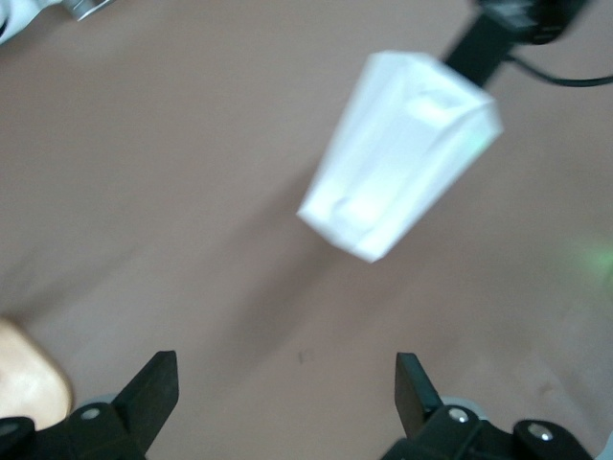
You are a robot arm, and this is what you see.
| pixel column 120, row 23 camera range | 0.592 meters |
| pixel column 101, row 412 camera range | 0.105 meters |
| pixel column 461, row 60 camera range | 0.325 meters |
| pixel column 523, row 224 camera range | 0.677 meters |
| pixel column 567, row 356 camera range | 0.678 meters |
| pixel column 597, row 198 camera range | 0.702 meters |
